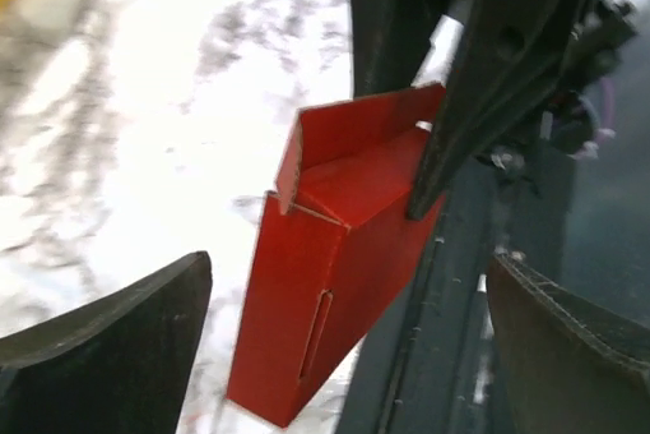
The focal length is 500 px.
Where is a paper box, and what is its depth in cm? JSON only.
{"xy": [320, 285], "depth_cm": 14.2}
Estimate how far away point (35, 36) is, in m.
0.38
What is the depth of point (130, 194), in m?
0.36
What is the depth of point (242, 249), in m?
0.37
